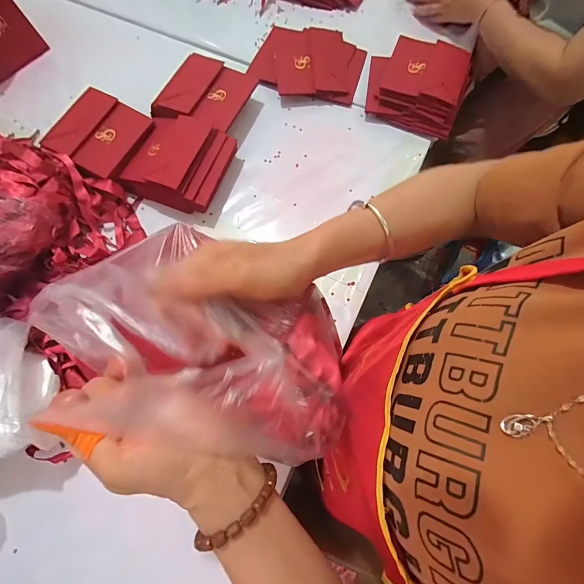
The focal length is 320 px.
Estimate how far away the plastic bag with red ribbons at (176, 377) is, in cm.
22.7
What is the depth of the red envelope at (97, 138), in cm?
56.6
